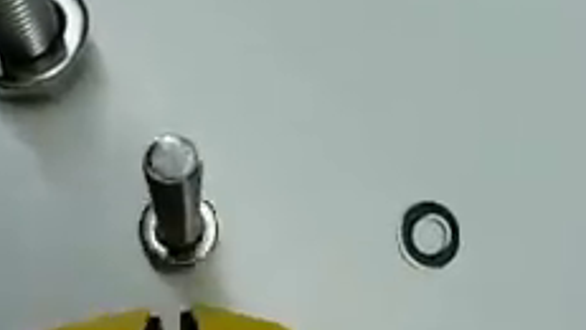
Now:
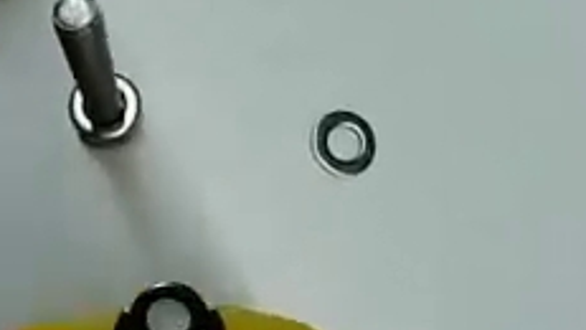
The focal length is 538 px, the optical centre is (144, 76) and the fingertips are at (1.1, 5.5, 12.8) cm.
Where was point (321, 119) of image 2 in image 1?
[404, 213]
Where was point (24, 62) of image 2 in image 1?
[72, 173]
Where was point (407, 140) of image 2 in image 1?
[486, 222]
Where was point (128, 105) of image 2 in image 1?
[207, 227]
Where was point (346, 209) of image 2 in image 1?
[434, 298]
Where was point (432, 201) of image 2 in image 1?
[514, 278]
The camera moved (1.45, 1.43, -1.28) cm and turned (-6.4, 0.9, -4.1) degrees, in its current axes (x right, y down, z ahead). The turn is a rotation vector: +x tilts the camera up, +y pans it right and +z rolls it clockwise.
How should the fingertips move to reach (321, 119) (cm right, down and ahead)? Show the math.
Same point in image 1: (404, 213)
Lens distortion: too large to triangulate
Estimated depth ≈ 14.8 cm
Right of the camera ≈ 5.1 cm
Down from the camera ≈ 1.2 cm
From the fingertips = (right, down, depth) − fingertips = (5.1, 1.2, 14.8) − (1.1, 5.5, 12.8) = (4.0, -4.3, 2.0) cm
Is that point where the fingertips would close? no
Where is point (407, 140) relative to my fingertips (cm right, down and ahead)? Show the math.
Same point in image 1: (486, 222)
Lens distortion: too large to triangulate
Estimated depth ≈ 14.5 cm
Right of the camera ≈ 7.8 cm
Down from the camera ≈ 1.9 cm
From the fingertips = (right, down, depth) − fingertips = (7.8, 1.9, 14.5) − (1.1, 5.5, 12.8) = (6.7, -3.6, 1.7) cm
Is that point where the fingertips would close? no
